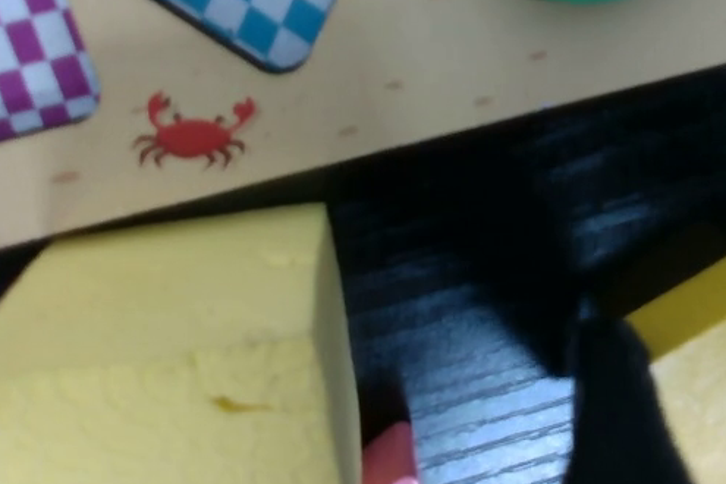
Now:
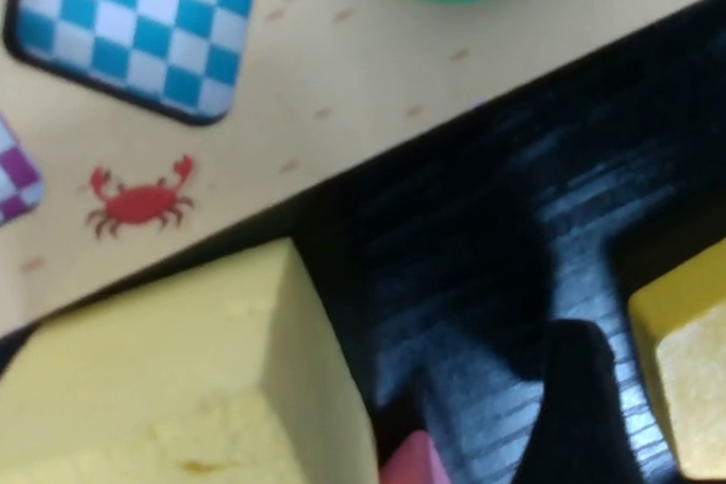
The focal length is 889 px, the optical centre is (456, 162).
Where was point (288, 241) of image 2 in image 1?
[323, 206]
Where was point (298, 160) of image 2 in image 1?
[358, 126]
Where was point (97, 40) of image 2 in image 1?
out of view
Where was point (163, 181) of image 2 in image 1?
[220, 119]
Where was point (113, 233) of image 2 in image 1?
[157, 162]
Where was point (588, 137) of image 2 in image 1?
[632, 163]
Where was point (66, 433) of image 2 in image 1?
[95, 348]
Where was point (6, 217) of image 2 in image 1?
[46, 125]
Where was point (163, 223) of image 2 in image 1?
[210, 162]
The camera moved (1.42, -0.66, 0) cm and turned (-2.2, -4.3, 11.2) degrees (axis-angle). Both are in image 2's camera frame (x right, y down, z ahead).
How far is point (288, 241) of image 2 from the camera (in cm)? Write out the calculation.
Match in image 1: (323, 206)
Lens distortion: small
Without the rotation = (323, 206) rotated by (2.2, 4.3, -11.2) degrees = (398, 190)
Disparity in x = 398 - 288 = 110 px
Pixels from centre = 398 - 456 = -58 px
Depth = (focal length × move right - pixels from centre × move ahead) / disparity = (889 × 1.42 - (-58) × 0) / 110 = (1262.38 - 0) / 110 = 1262.38 / 110 = 11.5 cm
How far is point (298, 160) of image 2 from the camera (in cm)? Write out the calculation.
Match in image 1: (358, 126)
Lens distortion: small
Without the rotation = (358, 126) rotated by (2.2, 4.3, -11.2) degrees = (416, 105)
Disparity in x = 416 - 298 = 118 px
Pixels from centre = 416 - 456 = -40 px
Depth = (focal length × move right - pixels from centre × move ahead) / disparity = (889 × 1.42 - (-40) × 0) / 118 = (1262.38 - 0) / 118 = 1262.38 / 118 = 10.7 cm
